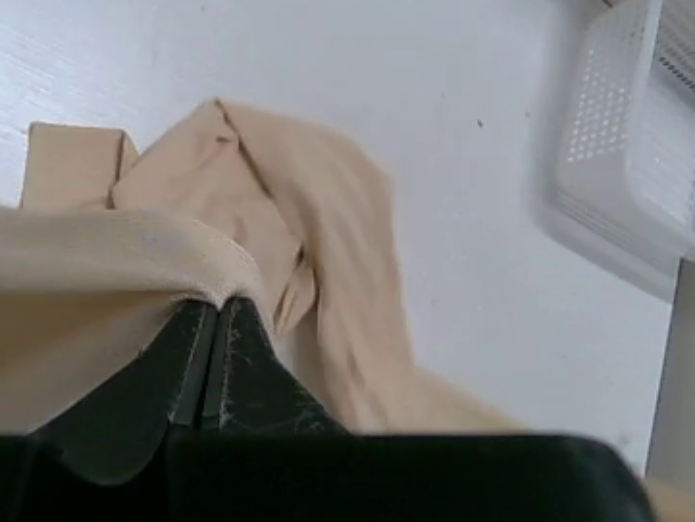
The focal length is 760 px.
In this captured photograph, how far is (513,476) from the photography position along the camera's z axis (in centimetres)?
3.5

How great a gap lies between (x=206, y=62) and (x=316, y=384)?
0.267 m

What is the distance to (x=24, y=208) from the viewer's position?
462mm

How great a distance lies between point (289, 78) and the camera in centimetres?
60.4

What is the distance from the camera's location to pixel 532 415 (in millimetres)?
802

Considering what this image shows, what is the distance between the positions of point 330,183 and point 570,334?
14.16 inches

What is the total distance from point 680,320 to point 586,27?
39.0cm

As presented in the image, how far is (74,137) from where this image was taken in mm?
489

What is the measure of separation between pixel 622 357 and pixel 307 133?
49.6cm

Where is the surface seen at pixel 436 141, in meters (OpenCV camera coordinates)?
(0.080, -0.111, 0.710)

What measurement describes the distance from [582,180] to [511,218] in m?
0.084

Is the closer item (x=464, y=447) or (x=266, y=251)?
(x=464, y=447)

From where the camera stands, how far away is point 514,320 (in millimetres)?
783

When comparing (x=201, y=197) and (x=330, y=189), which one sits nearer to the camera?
(x=201, y=197)

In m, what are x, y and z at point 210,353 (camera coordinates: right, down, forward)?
(-0.020, 0.014, 0.110)

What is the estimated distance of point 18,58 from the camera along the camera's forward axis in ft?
1.528

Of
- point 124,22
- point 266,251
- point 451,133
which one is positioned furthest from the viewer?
point 451,133

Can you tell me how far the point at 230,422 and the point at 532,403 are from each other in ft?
2.475

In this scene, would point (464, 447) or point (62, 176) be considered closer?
point (464, 447)

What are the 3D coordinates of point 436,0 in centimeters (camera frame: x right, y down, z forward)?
(8.1, -24.2, 70.9)

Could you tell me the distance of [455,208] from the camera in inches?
28.65

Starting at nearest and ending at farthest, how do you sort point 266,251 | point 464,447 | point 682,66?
point 464,447 → point 266,251 → point 682,66

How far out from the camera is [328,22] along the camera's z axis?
24.74 inches
